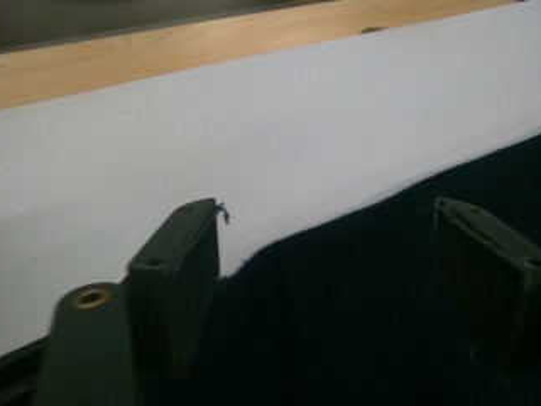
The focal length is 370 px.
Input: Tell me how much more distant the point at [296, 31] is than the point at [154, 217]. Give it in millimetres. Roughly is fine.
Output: ~164 mm
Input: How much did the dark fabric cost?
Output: Can't tell from the photo.
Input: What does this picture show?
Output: Two dark gripper fingers are over a dark piece of fabric lying on a white surface, with a strip of light wood along the far edge.
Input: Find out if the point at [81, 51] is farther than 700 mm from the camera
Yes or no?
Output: no
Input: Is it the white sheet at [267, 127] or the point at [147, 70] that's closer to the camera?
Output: the white sheet at [267, 127]
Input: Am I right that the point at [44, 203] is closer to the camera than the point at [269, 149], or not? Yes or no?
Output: yes
